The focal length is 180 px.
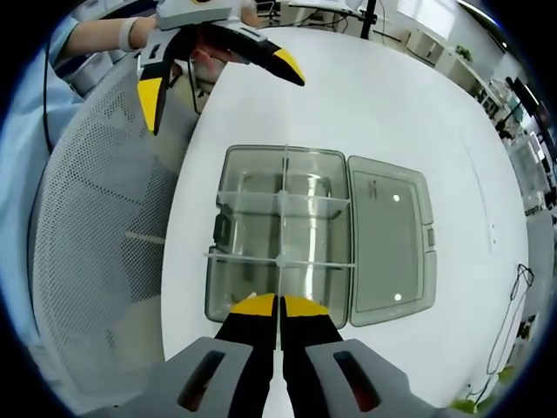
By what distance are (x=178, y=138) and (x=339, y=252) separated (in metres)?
0.261

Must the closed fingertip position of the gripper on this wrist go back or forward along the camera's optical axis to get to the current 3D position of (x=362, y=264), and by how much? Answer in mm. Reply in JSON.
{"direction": "forward", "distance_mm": 28}

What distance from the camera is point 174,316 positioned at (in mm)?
162

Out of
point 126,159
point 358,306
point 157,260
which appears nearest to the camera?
point 358,306

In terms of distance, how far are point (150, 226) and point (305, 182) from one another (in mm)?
213

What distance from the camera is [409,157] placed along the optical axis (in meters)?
0.221

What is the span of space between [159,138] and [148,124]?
0.456 ft

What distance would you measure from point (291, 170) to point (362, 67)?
359 millimetres

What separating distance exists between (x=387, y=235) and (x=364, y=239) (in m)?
0.030

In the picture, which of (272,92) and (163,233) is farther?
(272,92)

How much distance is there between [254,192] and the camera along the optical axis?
0.662ft

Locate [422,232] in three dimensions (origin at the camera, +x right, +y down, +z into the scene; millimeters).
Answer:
(165, 23, 164)

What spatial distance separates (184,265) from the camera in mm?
180

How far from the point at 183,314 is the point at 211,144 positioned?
0.217 m

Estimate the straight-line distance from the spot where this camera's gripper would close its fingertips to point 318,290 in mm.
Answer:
61

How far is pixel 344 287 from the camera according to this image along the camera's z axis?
0.460 ft

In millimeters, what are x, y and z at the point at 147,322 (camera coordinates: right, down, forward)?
(-178, 149, 169)

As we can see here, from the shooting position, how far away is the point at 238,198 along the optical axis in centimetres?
15.7

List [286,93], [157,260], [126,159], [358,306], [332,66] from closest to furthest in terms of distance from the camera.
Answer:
1. [358,306]
2. [126,159]
3. [157,260]
4. [286,93]
5. [332,66]

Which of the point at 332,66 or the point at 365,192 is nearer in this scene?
the point at 365,192

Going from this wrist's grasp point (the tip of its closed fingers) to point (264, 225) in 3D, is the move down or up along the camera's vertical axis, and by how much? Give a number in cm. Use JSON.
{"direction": "up", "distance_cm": 4.9}

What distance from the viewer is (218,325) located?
16.2 cm

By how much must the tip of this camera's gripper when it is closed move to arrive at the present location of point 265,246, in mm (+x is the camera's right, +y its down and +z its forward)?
(-18, -28, 60)

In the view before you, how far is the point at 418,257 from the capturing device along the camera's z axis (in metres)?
0.157

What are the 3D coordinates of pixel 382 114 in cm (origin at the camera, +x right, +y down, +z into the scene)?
(17.7, -16.9, 24.6)

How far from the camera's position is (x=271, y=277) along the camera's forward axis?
6.92 inches

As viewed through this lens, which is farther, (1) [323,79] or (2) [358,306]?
(1) [323,79]
